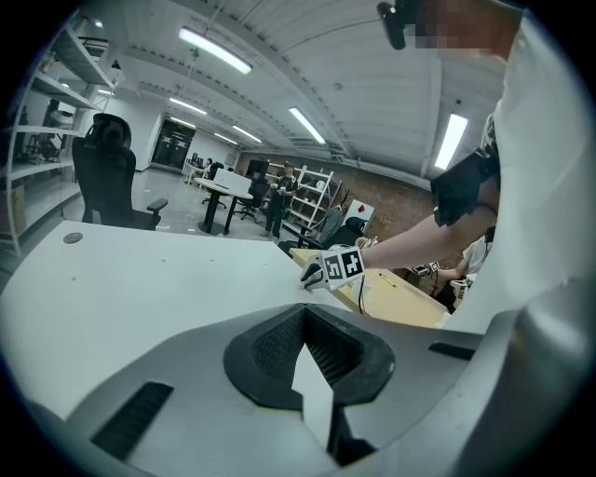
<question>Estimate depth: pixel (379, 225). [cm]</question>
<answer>321.0 cm.</answer>
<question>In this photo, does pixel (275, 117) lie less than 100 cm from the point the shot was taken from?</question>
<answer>No.</answer>
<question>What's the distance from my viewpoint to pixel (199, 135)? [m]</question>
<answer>4.117 m.</answer>
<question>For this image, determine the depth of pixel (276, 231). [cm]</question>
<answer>296.7 cm.</answer>
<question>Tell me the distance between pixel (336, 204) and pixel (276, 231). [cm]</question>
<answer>192.9 cm.</answer>
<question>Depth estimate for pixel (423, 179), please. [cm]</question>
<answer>240.7 cm.</answer>
